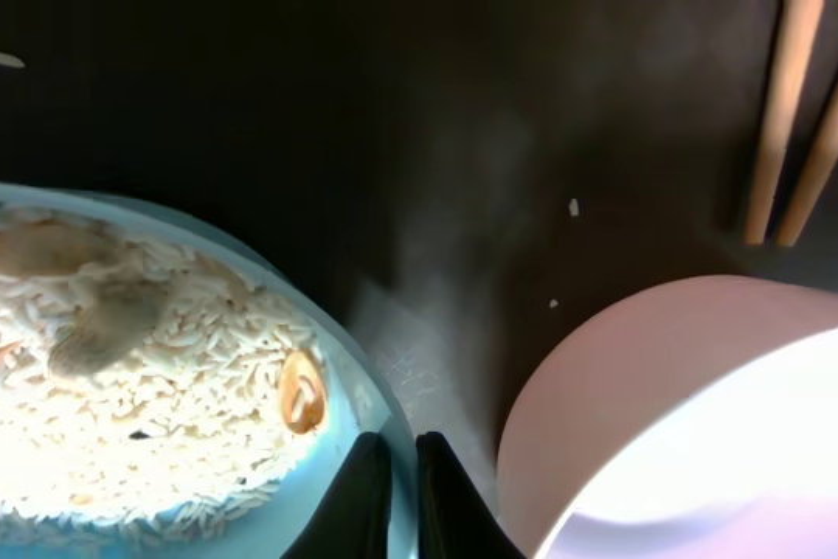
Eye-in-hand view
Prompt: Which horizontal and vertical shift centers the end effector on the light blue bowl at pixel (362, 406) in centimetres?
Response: left by 0.6 centimetres, up by 0.2 centimetres

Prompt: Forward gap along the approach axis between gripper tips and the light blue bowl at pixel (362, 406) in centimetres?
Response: 1.2 centimetres

